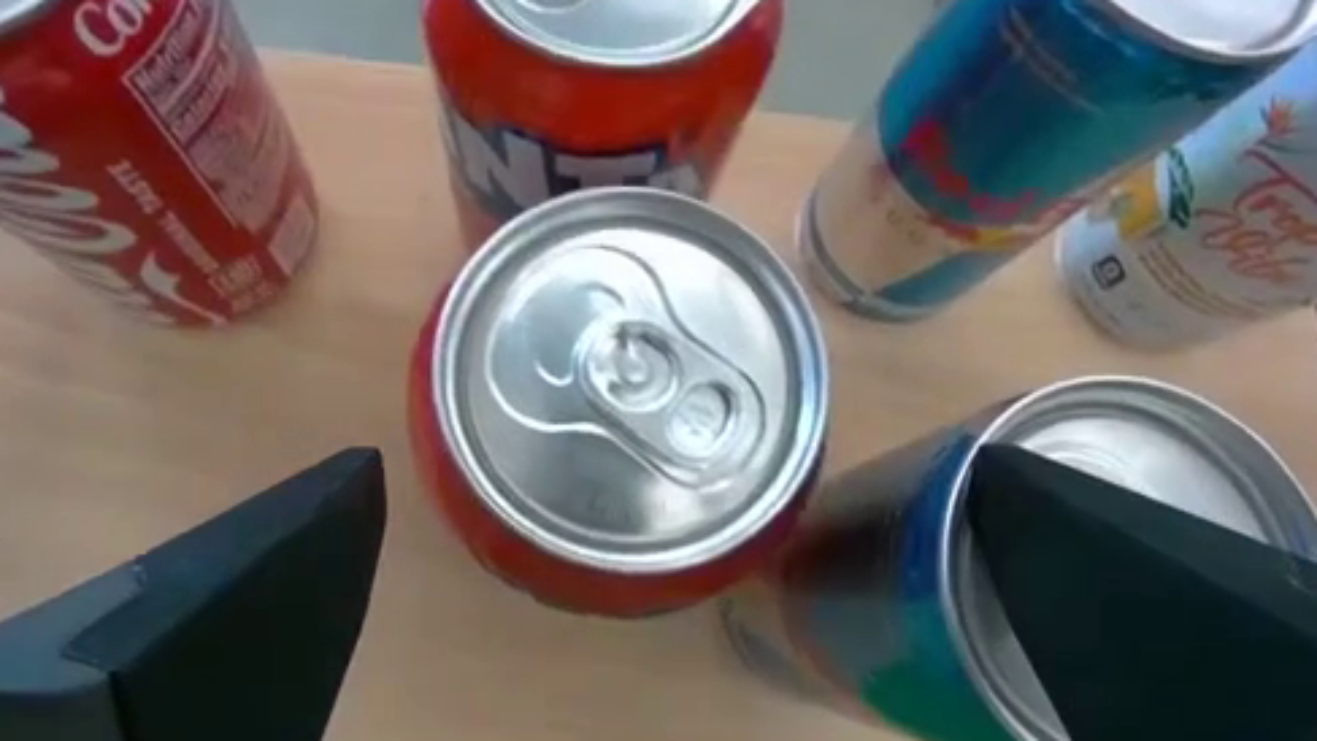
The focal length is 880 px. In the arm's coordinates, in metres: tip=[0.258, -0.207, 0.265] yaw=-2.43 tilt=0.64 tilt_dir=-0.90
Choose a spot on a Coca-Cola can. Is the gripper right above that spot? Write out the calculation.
Coca-Cola can: at (58, 79)
Going straight down, the gripper lands at: (699, 503)
Gap right in the image ≈ -0.097 m
Gap up in the image ≈ 0.062 m
Image right, in the arm's axes = (cos(yaw), sin(yaw)) = (cos(-2.43), sin(-2.43)) = (-0.757, -0.653)
Image up, in the arm's axes = (-sin(yaw), cos(yaw)) = (0.653, -0.757)
Move = gap right * image right + gap up * image up = -0.097 * (-0.757, -0.653) + 0.062 * (0.653, -0.757) = (0.114, 0.016) m
Target = tip + move = (0.258, -0.207) + (0.114, 0.016) = (0.372, -0.191) m
Distance to move = sqrt(0.114^2 + 0.016^2) = 0.115 m
Lined up (within 0.02 m)? 0.115 >= 0.02, so no
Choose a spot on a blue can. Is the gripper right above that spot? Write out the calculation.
Blue can: at (926, 571)
Going straight down, the gripper lands at: (699, 503)
Gap right in the image ≈ 0.028 m
Gap up in the image ≈ -0.009 m
Image right, in the arm's axes = (cos(yaw), sin(yaw)) = (cos(-2.43), sin(-2.43)) = (-0.757, -0.653)
Image up, in the arm's axes = (-sin(yaw), cos(yaw)) = (0.653, -0.757)
Move = gap right * image right + gap up * image up = 0.028 * (-0.757, -0.653) + (-0.009) * (0.653, -0.757) = (-0.027, -0.011) m
Target = tip + move = (0.258, -0.207) + (-0.027, -0.011) = (0.231, -0.218) m
Distance to move = sqrt((-0.027)^2 + (-0.011)^2) = 0.029 m
Lined up (within 0.02 m)? 0.029 >= 0.02, so no
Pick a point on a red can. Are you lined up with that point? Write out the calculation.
Red can: at (623, 390)
Going straight down, the gripper lands at: (699, 503)
Gap right in the image ≈ -0.010 m
Gap up in the image ≈ 0.014 m
Image right, in the arm's axes = (cos(yaw), sin(yaw)) = (cos(-2.43), sin(-2.43)) = (-0.757, -0.653)
Image up, in the arm's axes = (-sin(yaw), cos(yaw)) = (0.653, -0.757)
Move = gap right * image right + gap up * image up = -0.010 * (-0.757, -0.653) + 0.014 * (0.653, -0.757) = (0.017, -0.004) m
Target = tip + move = (0.258, -0.207) + (0.017, -0.004) = (0.275, -0.211) m
Distance to move = sqrt(0.017^2 + (-0.004)^2) = 0.017 m
Lined up (within 0.02 m)? 0.017 < 0.02, so yes
